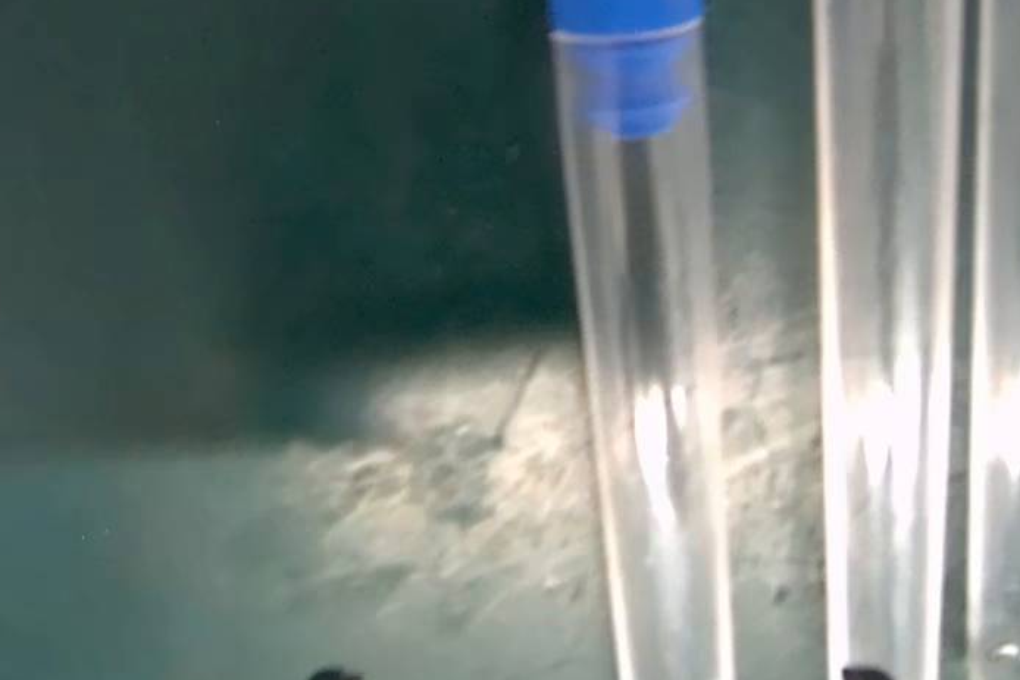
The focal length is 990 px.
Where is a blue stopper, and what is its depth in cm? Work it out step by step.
Pixel: (626, 9)
Edge pixels: (553, 28), (698, 20)
Size in the image = √((698 − 553)² + (28 − 20)²) = 145 px
Real size ≈ 1.5 cm
Depth = focal length × real size ÷ size in the image = 990 × 1.5 ÷ 145 = 10.2 cm
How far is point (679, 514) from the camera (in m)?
0.12
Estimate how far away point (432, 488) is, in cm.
11.7
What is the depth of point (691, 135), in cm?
10.7
